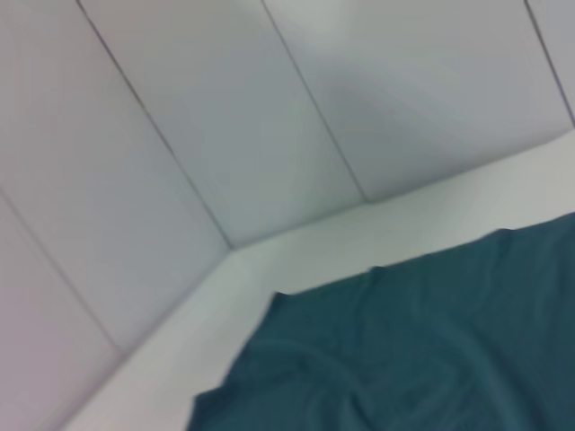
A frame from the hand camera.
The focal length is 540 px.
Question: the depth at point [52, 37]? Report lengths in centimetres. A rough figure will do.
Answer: 105 cm

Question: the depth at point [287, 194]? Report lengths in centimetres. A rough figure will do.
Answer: 117 cm

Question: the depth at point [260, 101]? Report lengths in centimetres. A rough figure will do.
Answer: 108 cm

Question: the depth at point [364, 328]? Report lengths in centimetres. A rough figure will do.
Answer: 66 cm

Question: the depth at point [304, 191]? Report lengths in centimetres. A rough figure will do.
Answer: 115 cm

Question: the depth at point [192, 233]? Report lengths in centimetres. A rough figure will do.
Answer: 123 cm

